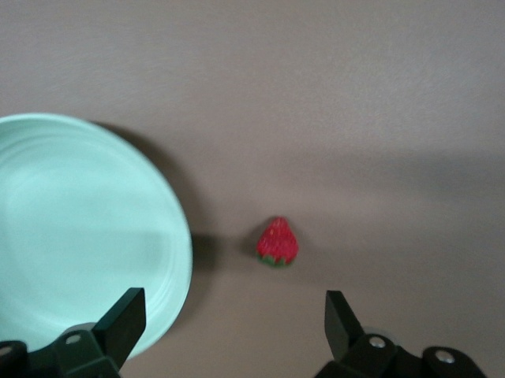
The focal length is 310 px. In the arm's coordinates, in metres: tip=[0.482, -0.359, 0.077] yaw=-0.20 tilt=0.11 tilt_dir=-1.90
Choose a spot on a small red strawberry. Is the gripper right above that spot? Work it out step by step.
Small red strawberry: at (278, 244)
Going straight down, the gripper lands at: (243, 249)
Gap right in the picture: about 0.027 m
Gap up in the picture: about 0.013 m
Picture right, in the arm's axes = (cos(yaw), sin(yaw)) = (cos(-0.20), sin(-0.20)) = (0.980, -0.199)
Picture up, in the arm's axes = (-sin(yaw), cos(yaw)) = (0.199, 0.980)
Move = gap right * picture right + gap up * picture up = 0.027 * (0.980, -0.199) + 0.013 * (0.199, 0.980) = (0.029, 0.007) m
New position = tip + move = (0.482, -0.359) + (0.029, 0.007) = (0.511, -0.352) m
Length of the move = sqrt(0.029^2 + 0.007^2) = 0.030 m
Lined up (within 0.02 m)? 0.030 >= 0.02, so no
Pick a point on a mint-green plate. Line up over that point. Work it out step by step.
Mint-green plate: at (93, 224)
Going straight down, the gripper lands at: (243, 249)
Gap right in the picture: about -0.117 m
Gap up in the picture: about 0.023 m
Picture right, in the arm's axes = (cos(yaw), sin(yaw)) = (cos(-0.20), sin(-0.20)) = (0.980, -0.199)
Picture up, in the arm's axes = (-sin(yaw), cos(yaw)) = (0.199, 0.980)
Move = gap right * picture right + gap up * picture up = -0.117 * (0.980, -0.199) + 0.023 * (0.199, 0.980) = (-0.110, 0.046) m
New position = tip + move = (0.482, -0.359) + (-0.110, 0.046) = (0.372, -0.313) m
Length of the move = sqrt((-0.110)^2 + 0.046^2) = 0.119 m
Lined up before moving (within 0.02 m)? 0.119 >= 0.02, so no
